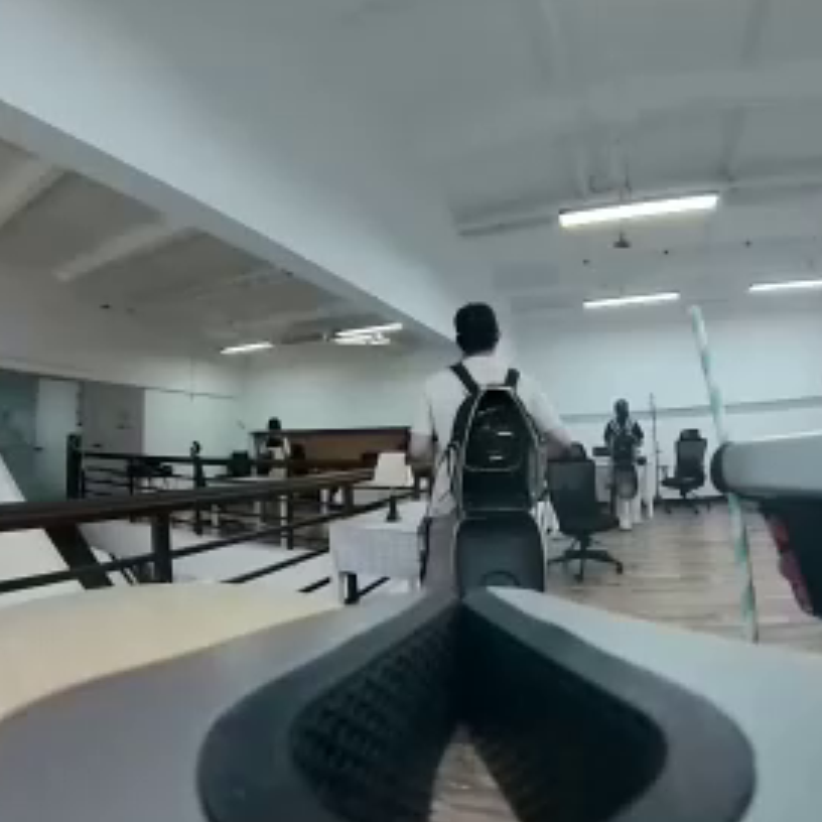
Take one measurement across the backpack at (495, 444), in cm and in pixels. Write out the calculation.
Physical span: about 43.2 cm
Edges: (495, 385), (495, 512)
Span in the image = 512 - 385 = 127 px
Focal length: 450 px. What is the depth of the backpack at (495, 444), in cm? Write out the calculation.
Depth = focal length * physical span / span in the image = 450 * 43.2 / 127 = 153.1 cm
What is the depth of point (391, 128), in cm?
328.6
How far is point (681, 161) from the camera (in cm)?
372.1
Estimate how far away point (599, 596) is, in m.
3.01
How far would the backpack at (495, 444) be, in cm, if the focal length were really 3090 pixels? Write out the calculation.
Depth = focal length * physical span / span in the image = 3090 * 43.2 / 127 = 1051.1 cm
